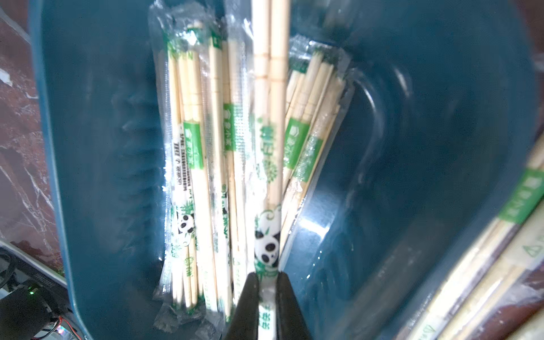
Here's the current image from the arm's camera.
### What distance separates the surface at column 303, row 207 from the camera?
about 12.9 cm

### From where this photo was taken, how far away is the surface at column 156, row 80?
about 11.2 cm

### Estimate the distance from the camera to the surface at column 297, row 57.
about 10.2 cm

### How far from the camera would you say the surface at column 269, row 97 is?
about 6.3 cm

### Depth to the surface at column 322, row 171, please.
about 12.0 cm

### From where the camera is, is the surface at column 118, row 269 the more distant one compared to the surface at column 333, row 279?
yes

